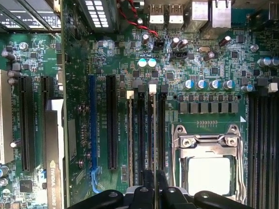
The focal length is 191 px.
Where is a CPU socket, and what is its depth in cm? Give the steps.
Location: (208, 163)
Opposite edges: (172, 164), (242, 163)
Apparent span = √((242 - 172)² + (164 - 163)²) = 70 px
True span ≈ 7.2 cm
Distance = focal length × true span / apparent span = 191 × 7.2 / 70 = 19.6 cm
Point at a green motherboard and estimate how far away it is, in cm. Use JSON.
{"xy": [208, 73], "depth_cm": 19.2}
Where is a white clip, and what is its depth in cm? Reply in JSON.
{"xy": [152, 88], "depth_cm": 17.1}
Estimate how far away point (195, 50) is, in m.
0.190
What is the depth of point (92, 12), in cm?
14.5
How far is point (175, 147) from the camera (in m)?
0.191
